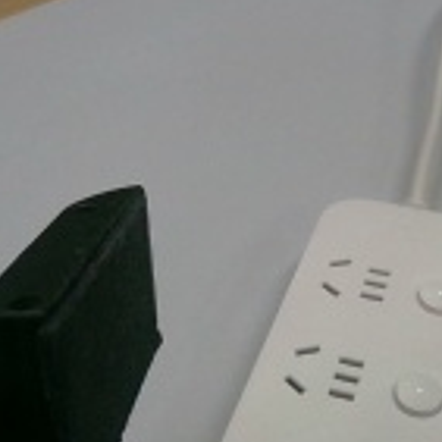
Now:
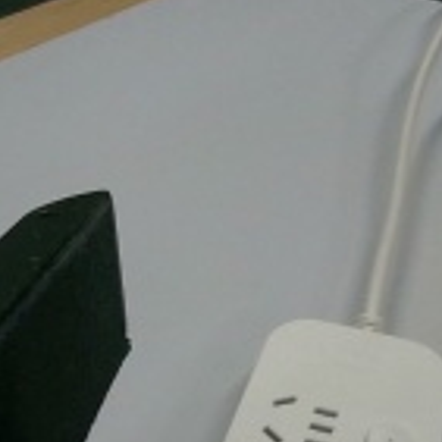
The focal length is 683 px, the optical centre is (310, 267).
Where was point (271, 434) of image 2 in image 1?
[328, 288]
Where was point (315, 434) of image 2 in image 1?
[369, 288]
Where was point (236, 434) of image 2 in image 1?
[297, 288]
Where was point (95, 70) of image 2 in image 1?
[140, 9]
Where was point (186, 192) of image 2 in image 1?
[233, 110]
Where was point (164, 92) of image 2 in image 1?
[207, 27]
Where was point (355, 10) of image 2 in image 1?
out of view
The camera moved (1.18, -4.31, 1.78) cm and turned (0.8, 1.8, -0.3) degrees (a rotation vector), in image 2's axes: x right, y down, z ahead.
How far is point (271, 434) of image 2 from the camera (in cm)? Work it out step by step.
In image 1: (328, 288)
Lens distortion: small
Corrected for the turn = (328, 288) rotated by (-0.8, -1.8, 0.3) degrees = (306, 298)
Parallax in y = 298 - 434 = -136 px
Pixels from centre = 298 - 267 = 31 px
Depth = (focal length * move down - pixels from centre * move ahead) / parallax = (683 * (-4.31) - 31 * 1.78) / (-136) = (-2943.73 - 55.18) / (-136) = -2998.91 / (-136) = 22.1 cm
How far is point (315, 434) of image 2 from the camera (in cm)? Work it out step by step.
In image 1: (369, 288)
Lens distortion: small
Corrected for the turn = (369, 288) rotated by (-0.8, -1.8, 0.3) degrees = (347, 298)
Parallax in y = 298 - 434 = -136 px
Pixels from centre = 298 - 267 = 31 px
Depth = (focal length * move down - pixels from centre * move ahead) / parallax = (683 * (-4.31) - 31 * 1.78) / (-136) = (-2943.73 - 55.18) / (-136) = -2998.91 / (-136) = 22.1 cm
